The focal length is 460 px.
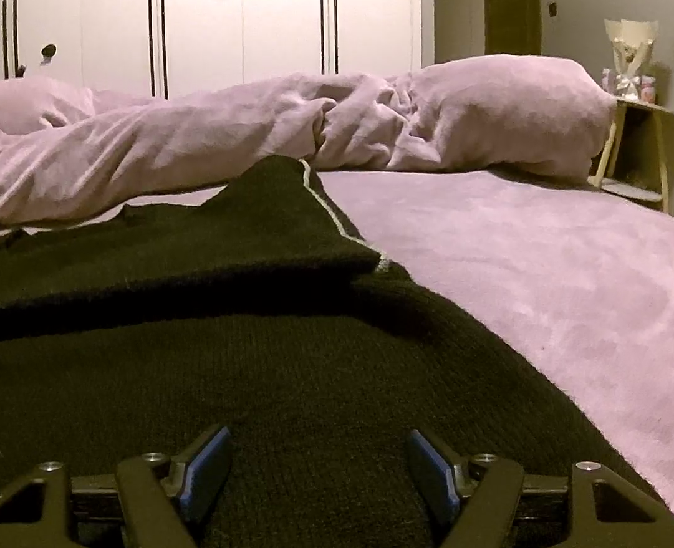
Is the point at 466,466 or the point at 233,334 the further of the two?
the point at 233,334

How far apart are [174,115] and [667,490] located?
0.65 meters

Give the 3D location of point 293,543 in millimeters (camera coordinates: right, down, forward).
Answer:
(-11, 67, 102)

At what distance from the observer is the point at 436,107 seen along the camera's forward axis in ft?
2.09

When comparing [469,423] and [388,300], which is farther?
[388,300]

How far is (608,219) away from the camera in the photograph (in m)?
0.45

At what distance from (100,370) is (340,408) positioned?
11.2 centimetres

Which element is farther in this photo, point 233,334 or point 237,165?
point 237,165

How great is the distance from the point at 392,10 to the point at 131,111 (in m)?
1.79

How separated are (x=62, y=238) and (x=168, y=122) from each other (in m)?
0.26

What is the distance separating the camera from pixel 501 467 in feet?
0.28

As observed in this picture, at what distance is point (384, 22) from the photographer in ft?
6.51

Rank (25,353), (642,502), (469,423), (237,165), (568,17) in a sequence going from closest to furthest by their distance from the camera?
(642,502), (469,423), (25,353), (237,165), (568,17)

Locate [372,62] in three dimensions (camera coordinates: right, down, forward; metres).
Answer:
(0.173, -1.010, 2.051)

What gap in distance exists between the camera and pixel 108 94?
1.12 meters

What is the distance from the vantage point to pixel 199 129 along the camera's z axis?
595 millimetres

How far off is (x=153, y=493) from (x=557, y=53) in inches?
126.90

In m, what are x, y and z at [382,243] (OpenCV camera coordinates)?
(0.035, -0.024, 0.359)

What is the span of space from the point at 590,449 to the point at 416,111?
63.3 centimetres

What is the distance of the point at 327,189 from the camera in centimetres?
55.2

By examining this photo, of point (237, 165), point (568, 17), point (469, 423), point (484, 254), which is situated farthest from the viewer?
point (568, 17)

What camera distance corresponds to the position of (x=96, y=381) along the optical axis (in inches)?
7.17

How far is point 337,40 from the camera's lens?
6.564ft
